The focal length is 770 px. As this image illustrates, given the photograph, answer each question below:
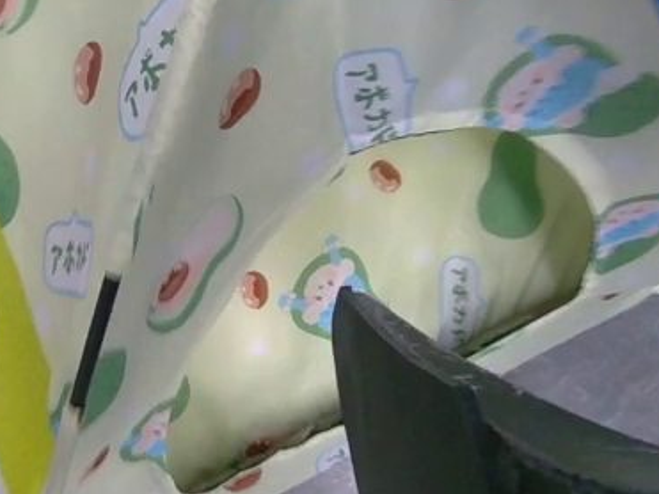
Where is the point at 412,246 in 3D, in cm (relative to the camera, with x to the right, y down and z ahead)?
(3.9, -0.1, 40.1)

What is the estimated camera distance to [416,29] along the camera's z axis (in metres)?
0.223

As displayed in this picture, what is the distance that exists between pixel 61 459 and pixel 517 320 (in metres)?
0.263

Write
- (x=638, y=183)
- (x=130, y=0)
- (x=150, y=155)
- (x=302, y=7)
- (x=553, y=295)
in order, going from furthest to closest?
(x=553, y=295), (x=638, y=183), (x=302, y=7), (x=130, y=0), (x=150, y=155)

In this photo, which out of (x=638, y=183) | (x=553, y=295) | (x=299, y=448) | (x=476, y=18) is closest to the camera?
(x=476, y=18)

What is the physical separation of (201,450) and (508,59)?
0.219m

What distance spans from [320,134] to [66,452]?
0.385ft

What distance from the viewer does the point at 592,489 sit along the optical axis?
67 millimetres

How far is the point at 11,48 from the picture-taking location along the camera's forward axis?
0.721 ft

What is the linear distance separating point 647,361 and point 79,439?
0.320 m

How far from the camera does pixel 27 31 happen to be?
8.44 inches

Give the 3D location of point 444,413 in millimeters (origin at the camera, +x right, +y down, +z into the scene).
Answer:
(13, 20, 96)

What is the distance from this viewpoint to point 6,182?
23.5 centimetres

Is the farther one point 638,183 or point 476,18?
point 638,183

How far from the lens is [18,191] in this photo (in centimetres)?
23.1

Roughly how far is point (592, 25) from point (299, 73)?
87mm

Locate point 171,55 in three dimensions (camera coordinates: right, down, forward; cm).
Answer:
(-3.4, -4.1, 15.9)

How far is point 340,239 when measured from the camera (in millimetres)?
393

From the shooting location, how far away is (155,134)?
0.530 ft

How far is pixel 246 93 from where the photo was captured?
0.668ft

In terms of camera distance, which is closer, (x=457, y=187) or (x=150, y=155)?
(x=150, y=155)

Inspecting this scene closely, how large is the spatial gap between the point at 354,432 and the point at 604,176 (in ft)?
0.651

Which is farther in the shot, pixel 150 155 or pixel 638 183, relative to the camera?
pixel 638 183
